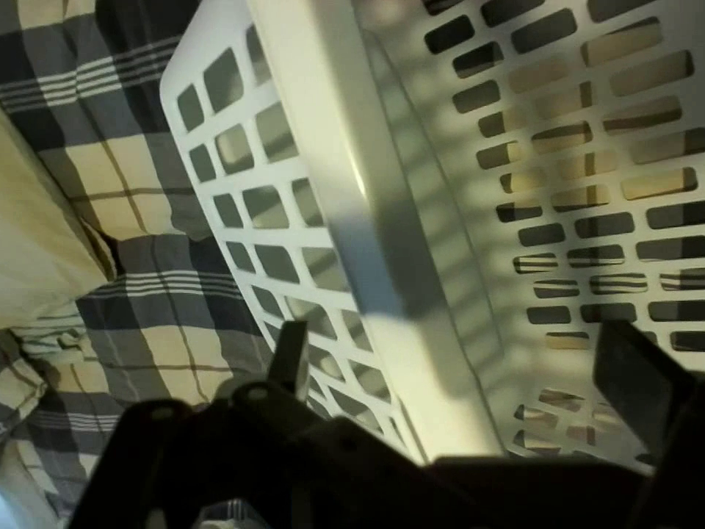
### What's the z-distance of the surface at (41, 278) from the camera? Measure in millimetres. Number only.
818

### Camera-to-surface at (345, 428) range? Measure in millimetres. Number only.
94

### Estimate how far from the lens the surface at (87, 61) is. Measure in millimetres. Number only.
665

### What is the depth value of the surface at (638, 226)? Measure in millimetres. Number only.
523

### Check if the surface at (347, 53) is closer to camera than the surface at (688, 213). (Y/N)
Y

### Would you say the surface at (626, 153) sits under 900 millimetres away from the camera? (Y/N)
Y

